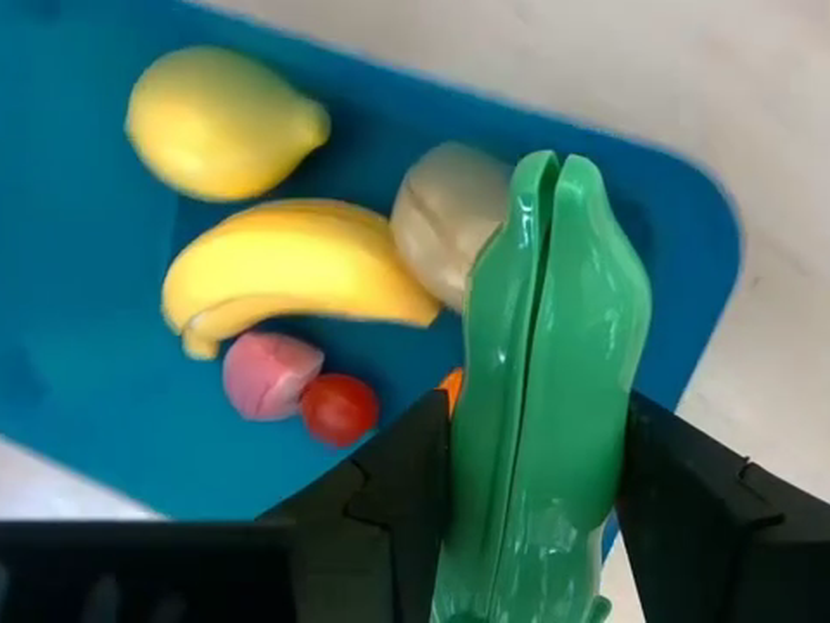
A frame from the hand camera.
The lemon: how wide?
A: 35.9 cm B: 18.3 cm C: 4.7 cm D: 9.3 cm
Answer:
C
Looking at this photo, what's the depth of the glossy green toy vegetable?
A: 2.0 cm B: 14.5 cm C: 7.5 cm D: 3.9 cm
Answer:
C
Estimate the true distance between the banana at column 293, row 269 and the lemon at column 223, row 120.
A: 2.1 cm B: 9.2 cm C: 1.0 cm D: 4.4 cm
Answer:
D
